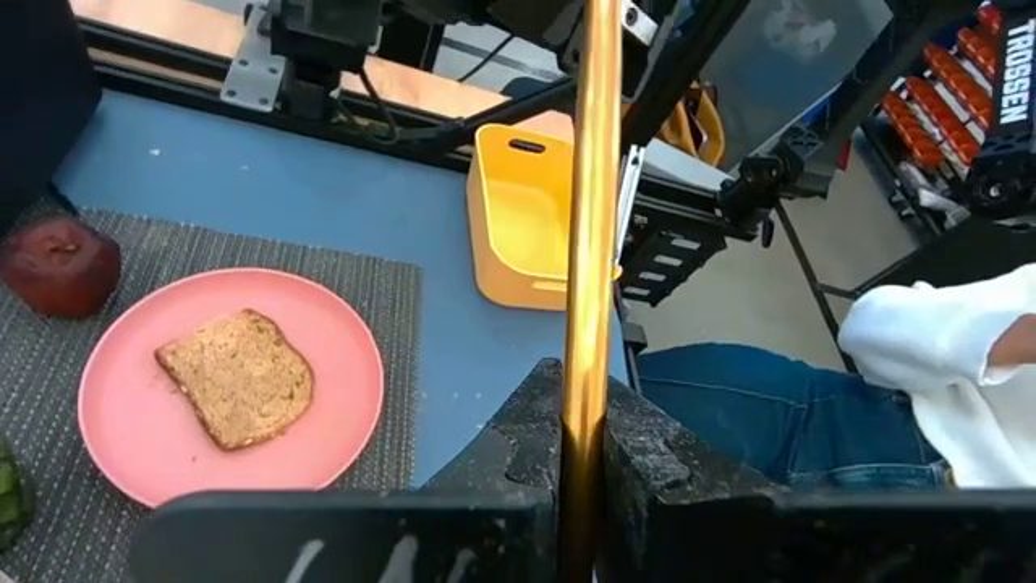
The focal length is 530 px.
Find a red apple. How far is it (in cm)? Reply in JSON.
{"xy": [57, 266], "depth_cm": 34.3}
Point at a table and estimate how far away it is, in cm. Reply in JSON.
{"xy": [445, 348], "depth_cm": 49.4}
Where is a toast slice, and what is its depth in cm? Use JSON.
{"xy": [233, 378], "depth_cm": 39.3}
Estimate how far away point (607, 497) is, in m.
0.071
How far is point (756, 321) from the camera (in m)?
1.942
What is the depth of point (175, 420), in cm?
36.8
